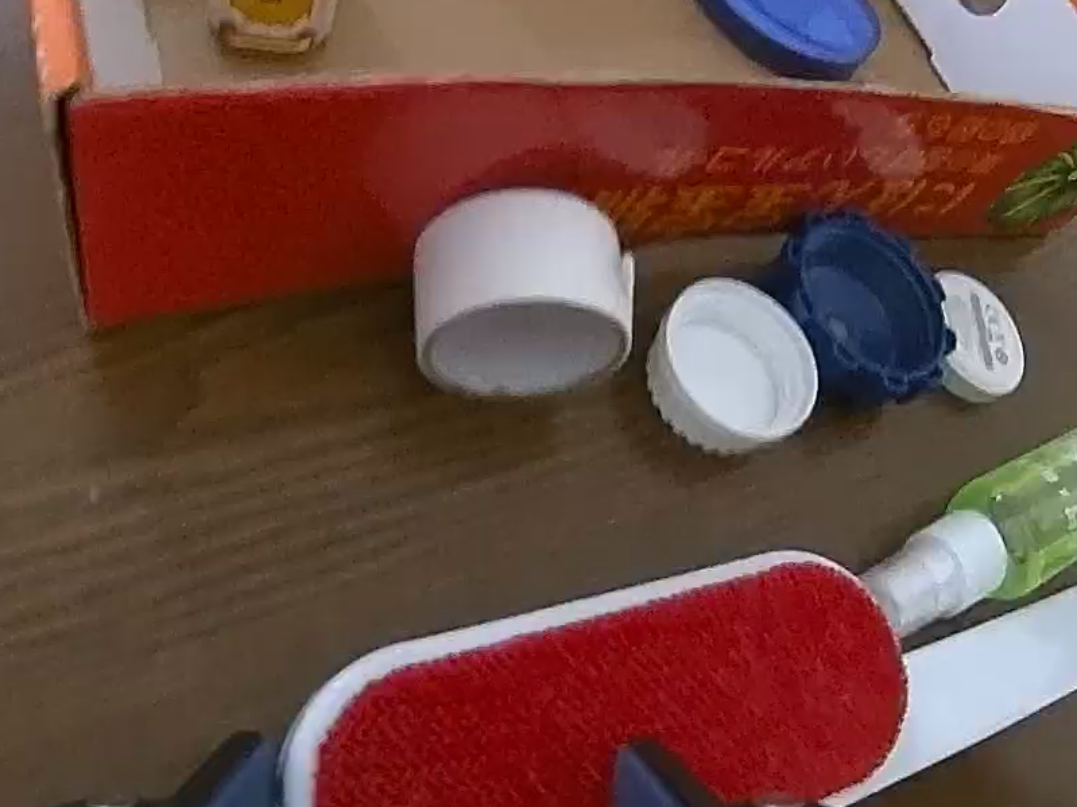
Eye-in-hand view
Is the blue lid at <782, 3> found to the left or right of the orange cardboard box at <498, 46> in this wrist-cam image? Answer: right
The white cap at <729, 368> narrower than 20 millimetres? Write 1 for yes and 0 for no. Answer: 0
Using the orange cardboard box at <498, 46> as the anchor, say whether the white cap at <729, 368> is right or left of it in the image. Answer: right
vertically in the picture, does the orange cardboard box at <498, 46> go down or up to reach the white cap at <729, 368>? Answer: down
